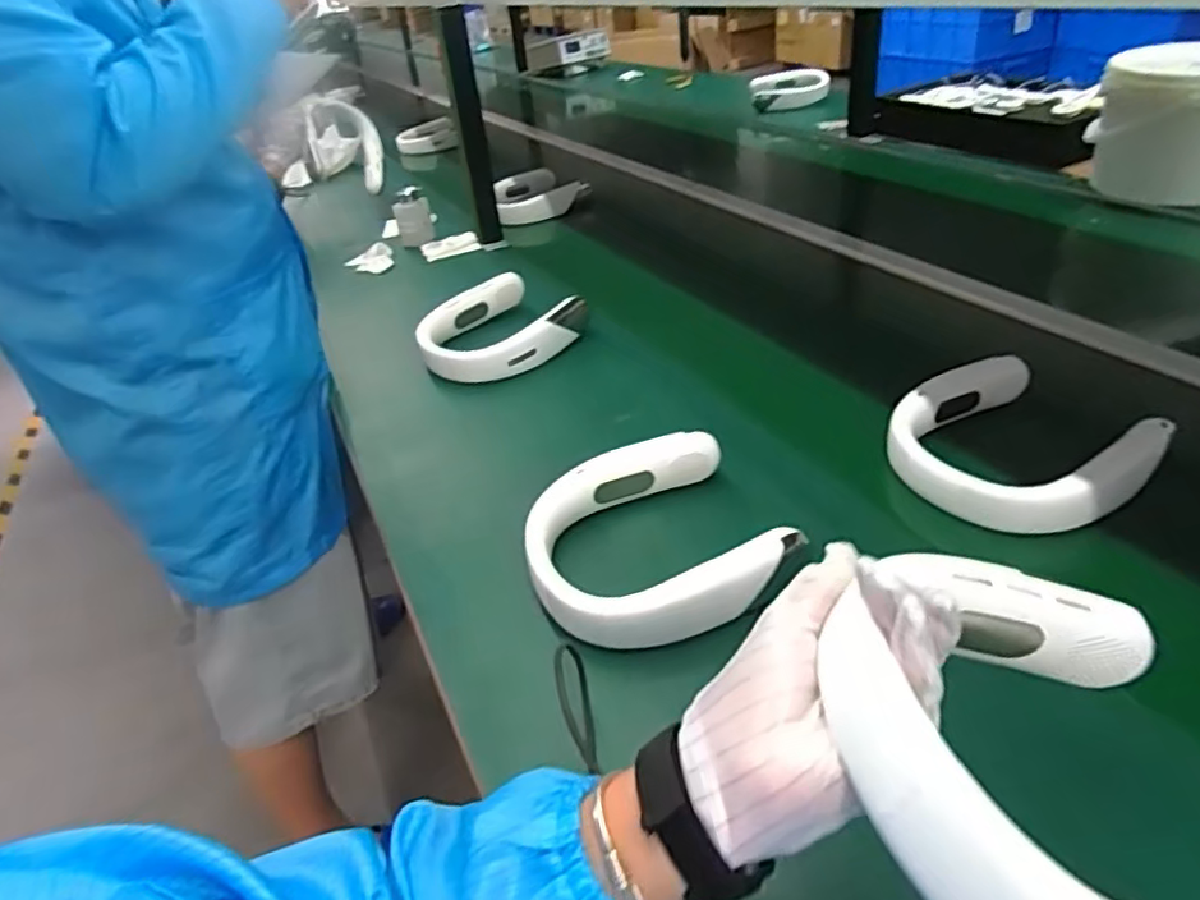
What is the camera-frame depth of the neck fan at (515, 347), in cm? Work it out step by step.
Edges: (430, 372), (580, 297)
True span across the view ≈ 22.4 cm
Span in the image = √((580 − 430)² + (372 − 297)²) = 168 px
Focal length ≈ 730 px
Depth = focal length × true span / span in the image = 730 × 22.4 / 168 = 97.3 cm
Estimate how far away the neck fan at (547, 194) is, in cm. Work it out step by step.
Edges: (497, 210), (590, 188)
True span across the view ≈ 20.1 cm
Span in the image = √((590 − 497)² + (210 − 188)²) = 96 px
Depth = focal length × true span / span in the image = 730 × 20.1 / 96 = 152.8 cm
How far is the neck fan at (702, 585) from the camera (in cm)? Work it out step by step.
Edges: (542, 606), (718, 444)
True span across the view ≈ 20.0 cm
Span in the image = √((718 − 542)² + (606 − 444)²) = 239 px
Depth = focal length × true span / span in the image = 730 × 20.0 / 239 = 61.1 cm
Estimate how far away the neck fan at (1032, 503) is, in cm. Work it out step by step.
Edges: (899, 400), (1134, 498)
True span across the view ≈ 22.8 cm
Span in the image = √((1134 − 899)² + (498 − 400)²) = 255 px
Depth = focal length × true span / span in the image = 730 × 22.8 / 255 = 65.3 cm
